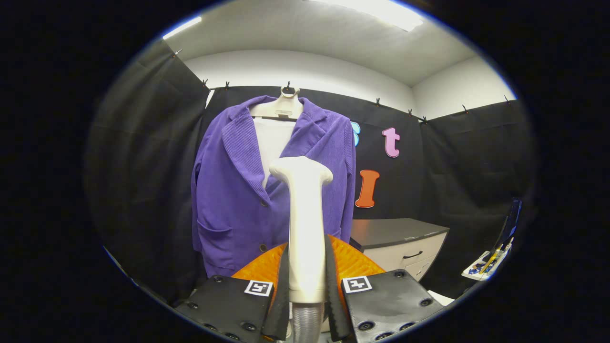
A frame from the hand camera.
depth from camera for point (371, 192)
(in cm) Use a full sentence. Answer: Measured from the camera, point (371, 192) is 112.3 cm away.
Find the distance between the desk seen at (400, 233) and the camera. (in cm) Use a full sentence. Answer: In this image, the depth of the desk seen at (400, 233) is roughly 49.6 cm.
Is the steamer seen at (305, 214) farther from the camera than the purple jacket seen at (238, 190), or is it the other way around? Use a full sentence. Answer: From the camera's viewpoint, the farther of the steamer seen at (305, 214) and the purple jacket seen at (238, 190) is the purple jacket.
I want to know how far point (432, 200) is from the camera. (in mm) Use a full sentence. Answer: Measured from the camera, point (432, 200) is 1057 mm away.
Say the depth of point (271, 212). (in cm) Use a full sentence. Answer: The range from the camera to point (271, 212) is 33.8 cm.
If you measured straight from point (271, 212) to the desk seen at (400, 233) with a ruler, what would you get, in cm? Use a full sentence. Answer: The direct distance between point (271, 212) and the desk seen at (400, 233) works out to 49.5 cm.
